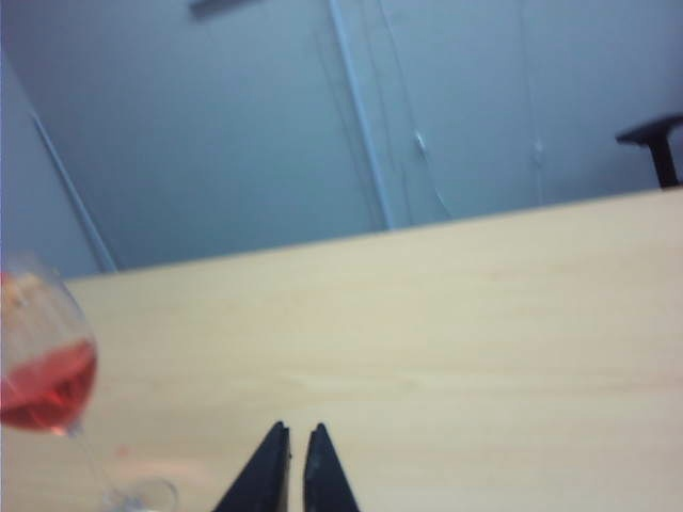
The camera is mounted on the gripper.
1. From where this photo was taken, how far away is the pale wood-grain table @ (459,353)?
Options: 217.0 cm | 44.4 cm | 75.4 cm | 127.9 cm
44.4 cm
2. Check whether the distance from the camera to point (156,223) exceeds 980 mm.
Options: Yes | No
Yes
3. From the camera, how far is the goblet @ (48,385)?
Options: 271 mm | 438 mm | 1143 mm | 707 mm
271 mm
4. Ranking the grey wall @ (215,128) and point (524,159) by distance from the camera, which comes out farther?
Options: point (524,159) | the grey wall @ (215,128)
the grey wall @ (215,128)
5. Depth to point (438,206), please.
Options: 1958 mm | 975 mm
1958 mm
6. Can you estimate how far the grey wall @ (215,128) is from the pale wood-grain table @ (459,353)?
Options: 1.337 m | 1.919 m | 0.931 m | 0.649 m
1.919 m
